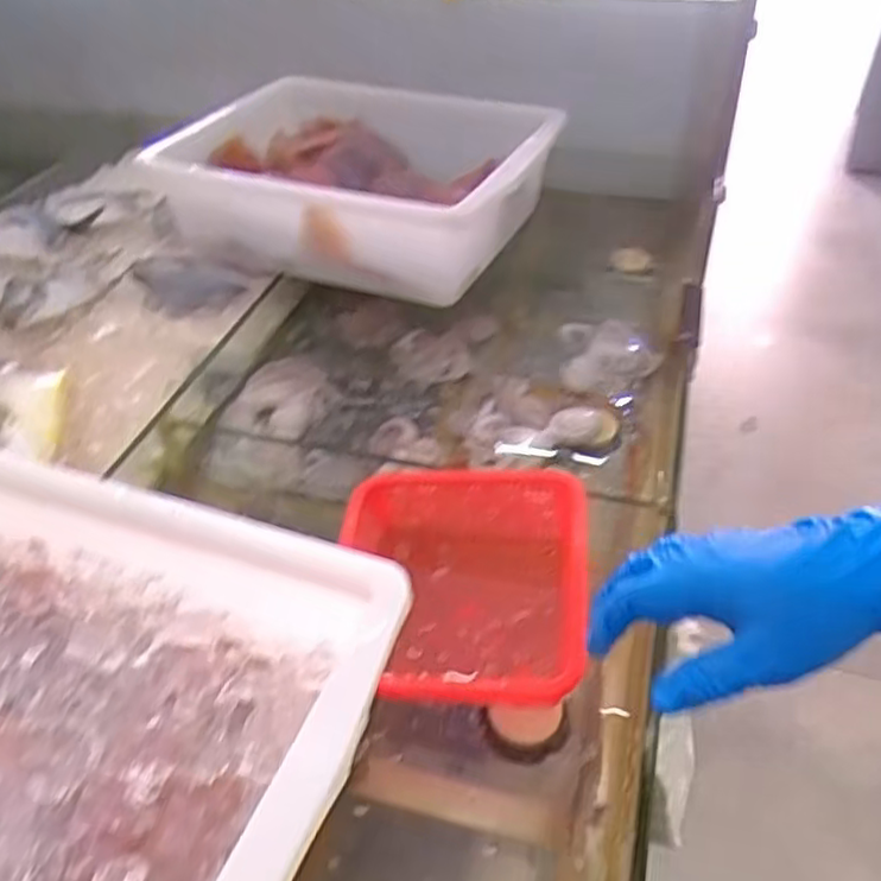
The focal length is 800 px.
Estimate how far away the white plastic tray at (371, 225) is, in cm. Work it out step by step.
Edge pixels: (134, 161), (532, 212)
True size ≈ 47.3 cm
Apparent size = √((532 - 134)² + (212 - 161)²) = 401 px
Depth = focal length × true size / apparent size = 800 × 47.3 / 401 = 94.4 cm
